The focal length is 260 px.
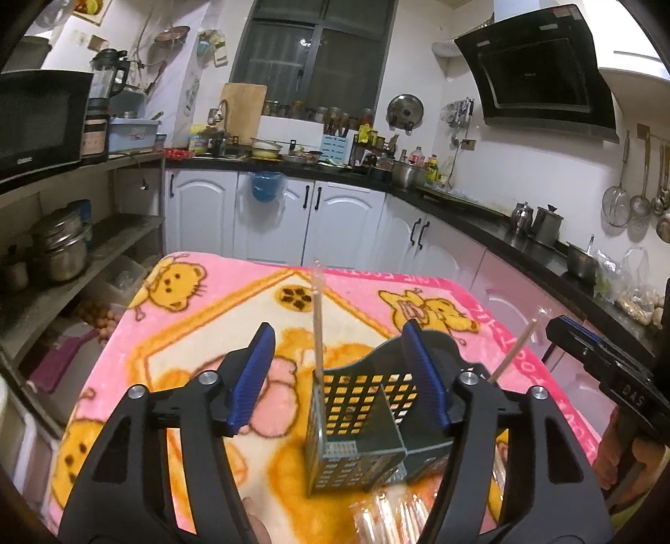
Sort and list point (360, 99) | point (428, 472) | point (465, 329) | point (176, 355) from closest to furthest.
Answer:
point (428, 472) → point (176, 355) → point (465, 329) → point (360, 99)

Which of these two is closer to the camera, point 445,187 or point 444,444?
point 444,444

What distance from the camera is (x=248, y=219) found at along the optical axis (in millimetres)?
1339

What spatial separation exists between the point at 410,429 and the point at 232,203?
132.7 centimetres

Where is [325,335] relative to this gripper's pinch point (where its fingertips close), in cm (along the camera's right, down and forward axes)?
(-1.5, 7.8, 28.2)

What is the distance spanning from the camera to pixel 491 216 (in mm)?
1047

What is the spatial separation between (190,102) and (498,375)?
203.9cm

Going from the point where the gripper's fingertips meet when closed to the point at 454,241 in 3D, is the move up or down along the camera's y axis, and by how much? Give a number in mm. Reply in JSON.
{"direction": "up", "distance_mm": 125}

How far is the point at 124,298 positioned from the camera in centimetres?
79.6

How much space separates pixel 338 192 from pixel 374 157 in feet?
1.899

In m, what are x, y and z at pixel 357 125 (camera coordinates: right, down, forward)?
(0.170, -1.058, 1.726)

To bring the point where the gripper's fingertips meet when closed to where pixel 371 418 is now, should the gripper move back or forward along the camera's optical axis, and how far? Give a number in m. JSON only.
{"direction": "forward", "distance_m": 0.085}

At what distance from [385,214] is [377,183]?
0.183 m

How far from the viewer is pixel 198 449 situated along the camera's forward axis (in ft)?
0.145

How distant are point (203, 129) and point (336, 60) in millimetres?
1158

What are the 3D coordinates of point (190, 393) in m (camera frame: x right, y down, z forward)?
(-0.044, 0.039, 0.063)

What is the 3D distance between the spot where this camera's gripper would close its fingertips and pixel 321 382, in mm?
71

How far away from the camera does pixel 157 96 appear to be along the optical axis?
107.5cm

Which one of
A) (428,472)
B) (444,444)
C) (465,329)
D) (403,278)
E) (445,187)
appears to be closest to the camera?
(444,444)

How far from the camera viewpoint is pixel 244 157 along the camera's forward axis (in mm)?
1346

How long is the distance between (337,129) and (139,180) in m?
1.384

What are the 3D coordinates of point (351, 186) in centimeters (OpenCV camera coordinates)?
(9.5, -44.1, 136.5)

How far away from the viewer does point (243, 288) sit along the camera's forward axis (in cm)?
49.2

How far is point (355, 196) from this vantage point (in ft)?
4.566

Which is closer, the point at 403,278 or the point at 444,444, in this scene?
the point at 444,444

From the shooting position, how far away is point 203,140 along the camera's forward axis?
4.731 ft
